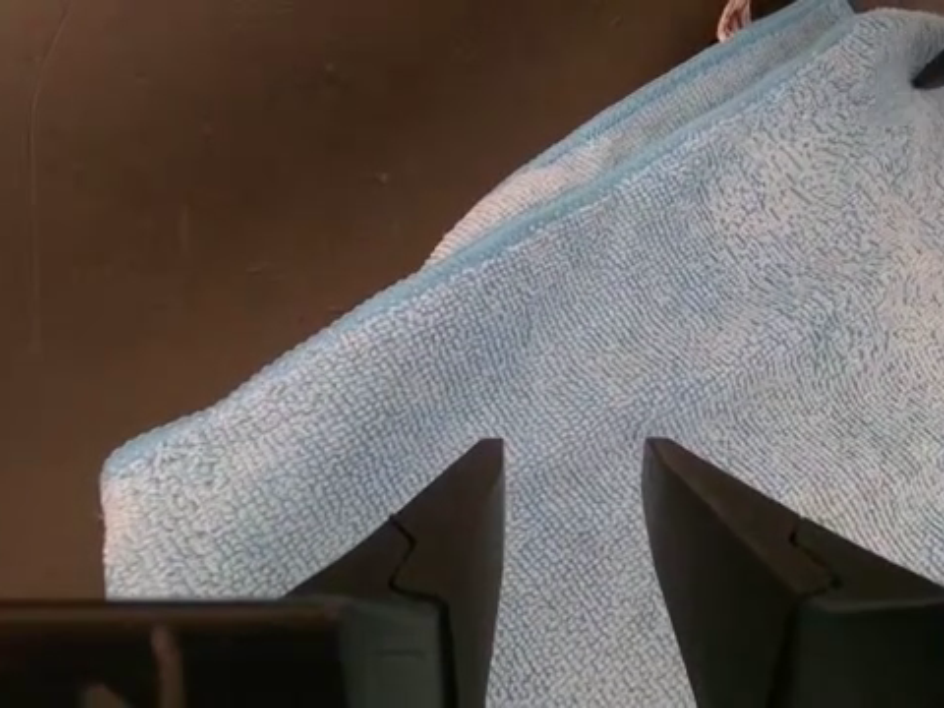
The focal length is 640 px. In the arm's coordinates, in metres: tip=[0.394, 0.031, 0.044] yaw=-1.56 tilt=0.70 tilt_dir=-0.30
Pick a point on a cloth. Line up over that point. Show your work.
Cloth: pixel (771, 337)
Spot straight below the gripper: (512, 498)
Gap right in the image ≈ 0.074 m
Gap up in the image ≈ 0.045 m
Image right, in the arm's axes = (cos(yaw), sin(yaw)) = (cos(-1.56), sin(-1.56)) = (0.011, -1.000)
Image up, in the arm's axes = (-sin(yaw), cos(yaw)) = (1.000, 0.011)
Move = gap right × image right + gap up × image up = 0.074 × (0.011, -1.000) + 0.045 × (1.000, 0.011) = (0.046, -0.074) m
New position = tip + move = (0.394, 0.031) + (0.046, -0.074) = (0.440, -0.043) m
Length of the move = √(0.046² + (-0.074)²) = 0.087 m
Lined up to begin with (within 0.02 m)? 0.087 ≥ 0.02, so no
